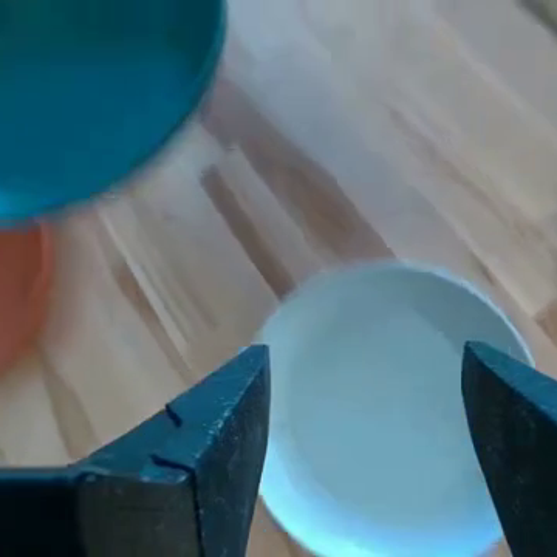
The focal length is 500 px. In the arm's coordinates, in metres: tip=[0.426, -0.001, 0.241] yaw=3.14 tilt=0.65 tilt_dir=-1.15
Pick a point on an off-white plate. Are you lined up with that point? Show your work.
Off-white plate: at (382, 404)
Spot straight below the gripper: (445, 386)
Error right in the picture: about -0.042 m
Error up in the picture: about -0.012 m
Picture right, in the arm's axes = (cos(yaw), sin(yaw)) = (cos(3.14), sin(3.14)) = (-1.000, 0.002)
Picture up, in the arm's axes = (-sin(yaw), cos(yaw)) = (-0.002, -1.000)
Move = error right * picture right + error up * picture up = -0.042 * (-1.000, 0.002) + (-0.012) * (-0.002, -1.000) = (0.042, 0.012) m
New position = tip + move = (0.426, -0.001) + (0.042, 0.012) = (0.468, 0.011) m
Distance to move = sqrt(0.042^2 + 0.012^2) = 0.044 m
Lined up (within 0.02 m)? 0.044 >= 0.02, so no
